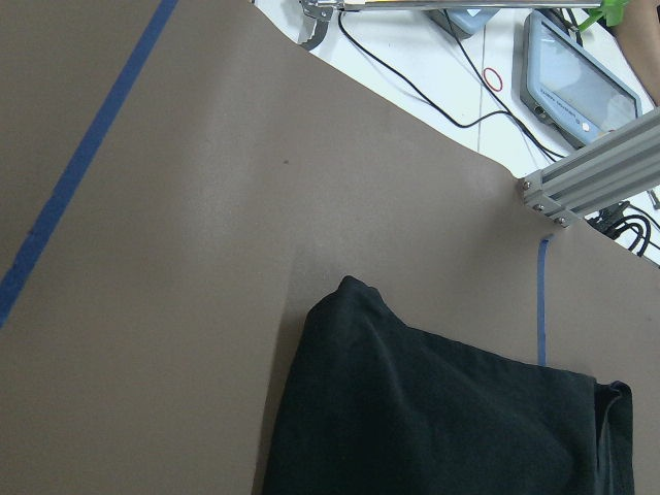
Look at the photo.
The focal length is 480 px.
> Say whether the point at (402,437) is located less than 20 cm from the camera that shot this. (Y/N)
N
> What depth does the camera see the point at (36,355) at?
24.2 cm
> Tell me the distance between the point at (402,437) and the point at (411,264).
13.9 cm
